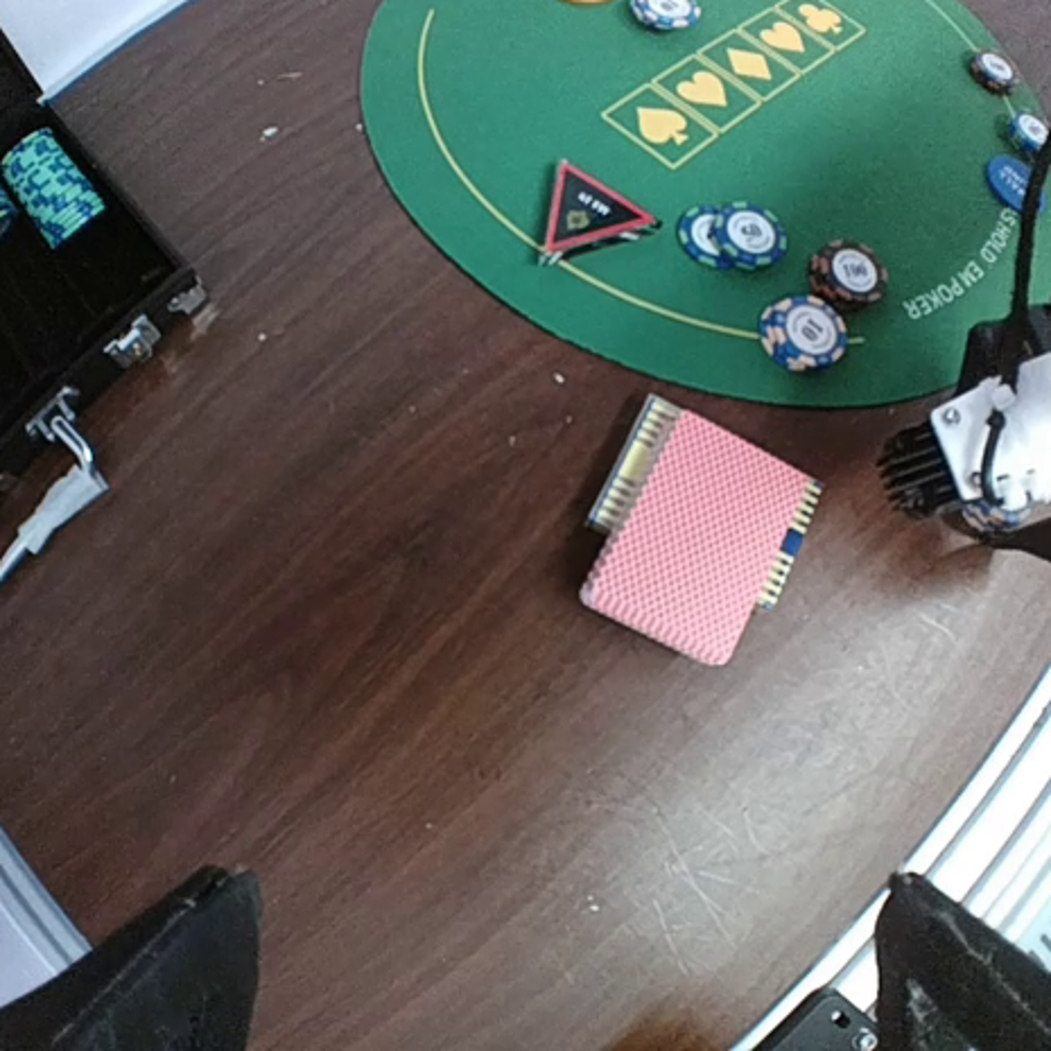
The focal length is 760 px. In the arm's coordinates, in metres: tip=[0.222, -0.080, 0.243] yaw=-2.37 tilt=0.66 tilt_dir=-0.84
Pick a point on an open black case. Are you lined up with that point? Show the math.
Open black case: at (48, 333)
Going straight down, the gripper lands at: (541, 778)
Error right in the picture ~ -0.269 m
Error up in the picture ~ 0.211 m
Picture right, in the arm's axes = (cos(yaw), sin(yaw)) = (cos(-2.37), sin(-2.37)) = (-0.717, -0.697)
Picture up, in the arm's axes = (-sin(yaw), cos(yaw)) = (0.697, -0.717)
Move = error right * picture right + error up * picture up = -0.269 * (-0.717, -0.697) + 0.211 * (0.697, -0.717) = (0.340, 0.036) m
New position = tip + move = (0.222, -0.080) + (0.340, 0.036) = (0.562, -0.044) m
Length of the move = sqrt(0.340**2 + 0.036**2) = 0.342 m
Lined up (within 0.02 m)? 0.342 >= 0.02, so no
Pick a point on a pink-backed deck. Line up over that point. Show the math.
Pink-backed deck: at (699, 534)
Going straight down, the gripper lands at: (541, 778)
Error right in the picture ~ 0.064 m
Error up in the picture ~ 0.102 m
Picture right, in the arm's axes = (cos(yaw), sin(yaw)) = (cos(-2.37), sin(-2.37)) = (-0.717, -0.697)
Picture up, in the arm's axes = (-sin(yaw), cos(yaw)) = (0.697, -0.717)
Move = error right * picture right + error up * picture up = 0.064 * (-0.717, -0.697) + 0.102 * (0.697, -0.717) = (0.025, -0.118) m
New position = tip + move = (0.222, -0.080) + (0.025, -0.118) = (0.247, -0.198) m
Length of the move = sqrt(0.025**2 + (-0.118)**2) = 0.121 m
Lined up before the move (within 0.02 m)? 0.121 >= 0.02, so no
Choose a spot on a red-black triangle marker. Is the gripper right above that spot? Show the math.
Red-black triangle marker: at (591, 202)
Going straight down, the gripper lands at: (541, 778)
Error right in the picture ~ 0.023 m
Error up in the picture ~ 0.283 m
Picture right, in the arm's axes = (cos(yaw), sin(yaw)) = (cos(-2.37), sin(-2.37)) = (-0.717, -0.697)
Picture up, in the arm's axes = (-sin(yaw), cos(yaw)) = (0.697, -0.717)
Move = error right * picture right + error up * picture up = 0.023 * (-0.717, -0.697) + 0.283 * (0.697, -0.717) = (0.181, -0.219) m
New position = tip + move = (0.222, -0.080) + (0.181, -0.219) = (0.403, -0.299) m
Length of the move = sqrt(0.181**2 + (-0.219)**2) = 0.284 m
Lined up (within 0.02 m)? 0.284 >= 0.02, so no
